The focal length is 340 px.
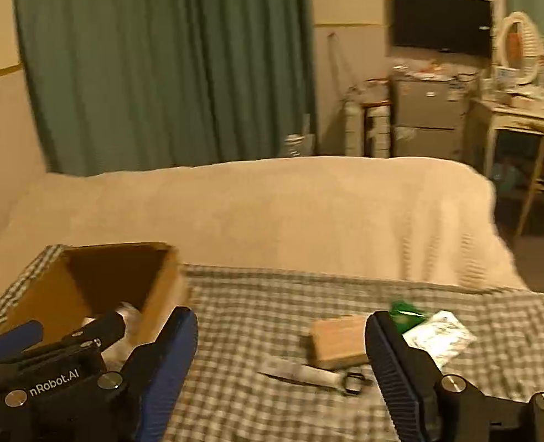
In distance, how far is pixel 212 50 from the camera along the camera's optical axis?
209.0 centimetres

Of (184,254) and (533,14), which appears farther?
(533,14)

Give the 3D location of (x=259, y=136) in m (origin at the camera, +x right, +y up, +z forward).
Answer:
(-0.087, 0.594, 2.364)

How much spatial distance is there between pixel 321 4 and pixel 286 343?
6.923 feet

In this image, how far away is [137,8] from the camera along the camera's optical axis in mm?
1446

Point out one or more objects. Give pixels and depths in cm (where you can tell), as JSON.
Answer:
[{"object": "cream blanket", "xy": [261, 209], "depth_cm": 67.5}, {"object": "desk", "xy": [528, 117]}, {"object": "box", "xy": [106, 284], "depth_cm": 51.3}, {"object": "tube", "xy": [314, 375], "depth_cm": 39.6}]

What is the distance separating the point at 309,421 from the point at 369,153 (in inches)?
69.67

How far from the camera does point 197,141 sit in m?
2.26

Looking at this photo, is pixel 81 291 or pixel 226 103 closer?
pixel 81 291

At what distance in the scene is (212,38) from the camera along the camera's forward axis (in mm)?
2051

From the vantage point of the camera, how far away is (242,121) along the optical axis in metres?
2.31

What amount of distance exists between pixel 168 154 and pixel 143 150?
265 mm

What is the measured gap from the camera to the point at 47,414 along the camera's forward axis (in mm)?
62

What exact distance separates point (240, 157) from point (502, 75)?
190.7 centimetres

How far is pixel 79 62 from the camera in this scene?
3.719 feet

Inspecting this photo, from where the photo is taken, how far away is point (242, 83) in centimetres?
219.4

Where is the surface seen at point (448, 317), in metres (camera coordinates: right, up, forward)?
(0.254, -0.140, 0.432)

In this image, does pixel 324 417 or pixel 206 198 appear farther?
pixel 206 198
